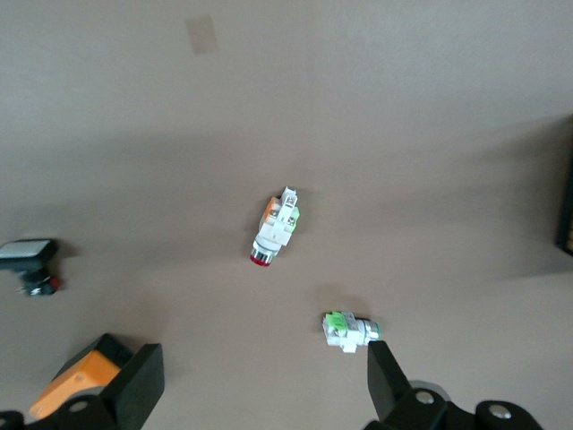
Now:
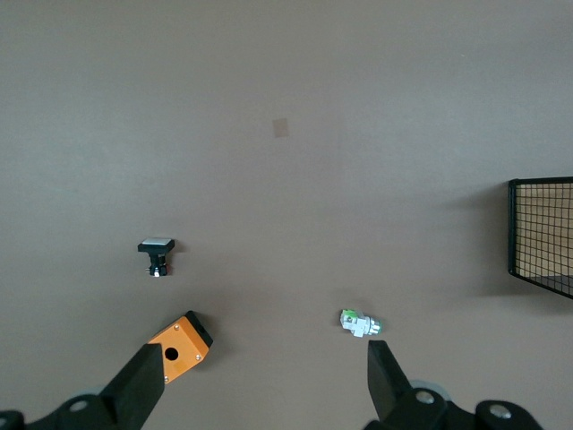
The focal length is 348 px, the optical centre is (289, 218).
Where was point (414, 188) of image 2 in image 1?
[434, 131]
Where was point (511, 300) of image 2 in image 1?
[554, 280]
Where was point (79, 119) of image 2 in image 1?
out of view
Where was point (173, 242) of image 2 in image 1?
[53, 245]
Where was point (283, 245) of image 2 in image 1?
[230, 233]
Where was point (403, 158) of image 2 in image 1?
[418, 80]
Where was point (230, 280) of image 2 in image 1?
[157, 289]
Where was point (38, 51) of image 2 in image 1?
out of view
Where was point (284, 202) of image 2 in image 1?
[224, 168]
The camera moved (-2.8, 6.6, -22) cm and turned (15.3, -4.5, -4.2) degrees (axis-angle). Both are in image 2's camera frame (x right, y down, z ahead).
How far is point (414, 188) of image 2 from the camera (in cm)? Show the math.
In image 1: (434, 131)
Lens distortion: small
With the camera's turn undone = (434, 131) rotated by (-15.3, 4.5, 4.2) degrees = (466, 236)
Parallax in x = 466 − 414 = 52 px
Pixels from centre = 466 − 289 = 177 px
Depth = (focal length × move right − pixels from centre × move ahead) ÷ parallax = (348 × (-2.8) − 177 × (-22)) ÷ 52 = (-974.4 − (-3894)) ÷ 52 = 2919.6 ÷ 52 = 56.1 cm
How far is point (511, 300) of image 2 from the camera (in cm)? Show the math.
In image 1: (554, 280)
Lens distortion: small
With the camera's turn undone = (554, 280) rotated by (-15.3, 4.5, 4.2) degrees = (621, 417)
Parallax in y = 417 − 300 = 117 px
Pixels from centre = 417 − 218 = 199 px
Depth = (focal length × move down − pixels from centre × move ahead) ÷ parallax = (348 × 6.6 − 199 × (-22)) ÷ 117 = (2296.8 − (-4378)) ÷ 117 = 6674.8 ÷ 117 = 57.0 cm
